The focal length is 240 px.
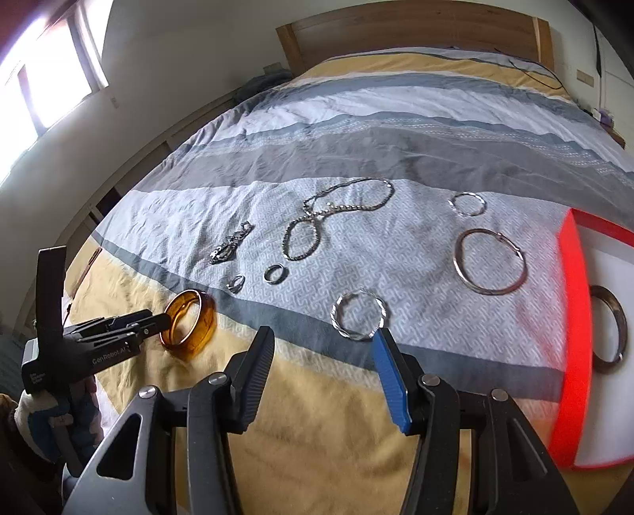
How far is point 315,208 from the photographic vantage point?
0.865 feet

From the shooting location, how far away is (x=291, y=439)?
0.415 ft

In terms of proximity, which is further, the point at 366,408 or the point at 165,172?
the point at 165,172

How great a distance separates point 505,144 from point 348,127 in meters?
0.280

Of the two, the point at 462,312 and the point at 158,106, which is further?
the point at 158,106

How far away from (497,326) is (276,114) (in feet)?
2.603

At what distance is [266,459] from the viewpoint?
120 mm

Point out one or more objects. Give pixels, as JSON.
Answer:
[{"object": "large silver hoop", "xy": [490, 261]}, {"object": "red-rimmed tray", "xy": [572, 300]}, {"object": "dark bangle", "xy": [612, 329]}, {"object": "chain necklace", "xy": [355, 208]}, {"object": "twisted silver bracelet", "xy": [359, 313]}, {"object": "wooden headboard", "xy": [396, 28]}]

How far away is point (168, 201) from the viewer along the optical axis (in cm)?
43.3

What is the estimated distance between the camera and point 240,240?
268 millimetres

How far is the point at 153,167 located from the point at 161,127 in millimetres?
269

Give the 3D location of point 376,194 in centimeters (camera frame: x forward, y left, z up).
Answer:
(25.3, -5.8, 8.2)

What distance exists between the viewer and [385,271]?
0.191m

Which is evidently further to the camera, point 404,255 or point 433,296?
point 404,255

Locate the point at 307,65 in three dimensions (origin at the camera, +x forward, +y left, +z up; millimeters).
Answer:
(1296, 110, 1473)

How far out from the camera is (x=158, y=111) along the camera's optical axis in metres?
1.015

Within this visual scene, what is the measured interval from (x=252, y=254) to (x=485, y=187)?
26.8 cm

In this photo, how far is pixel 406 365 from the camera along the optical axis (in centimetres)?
8.7
